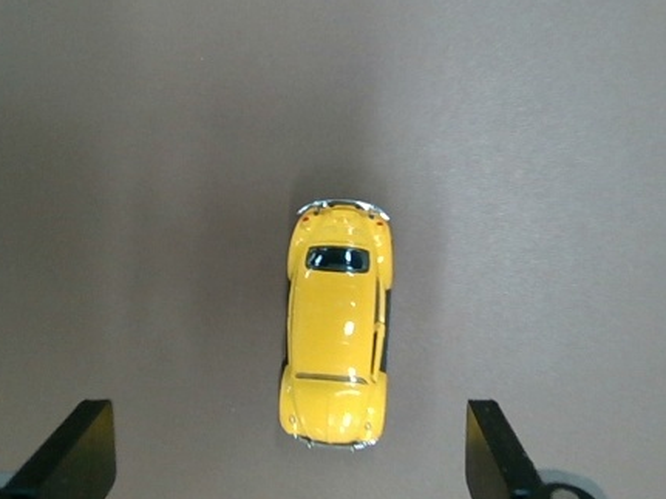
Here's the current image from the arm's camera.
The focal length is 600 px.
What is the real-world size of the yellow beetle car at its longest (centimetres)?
10.6
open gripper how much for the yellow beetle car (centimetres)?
4.3
